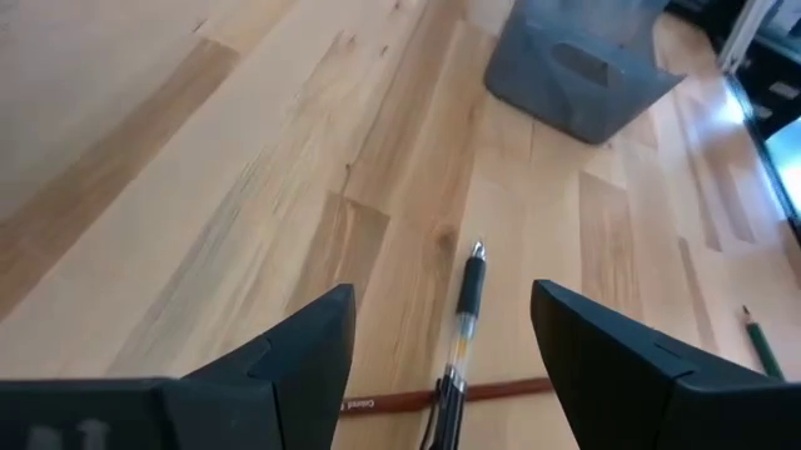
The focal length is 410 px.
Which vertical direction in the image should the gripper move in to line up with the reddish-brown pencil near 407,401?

Down

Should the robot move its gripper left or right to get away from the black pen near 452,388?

Left

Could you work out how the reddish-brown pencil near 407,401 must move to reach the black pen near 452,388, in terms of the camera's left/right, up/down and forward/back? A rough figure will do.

Right: 2 centimeters, up: 0 centimeters, forward: 1 centimeter

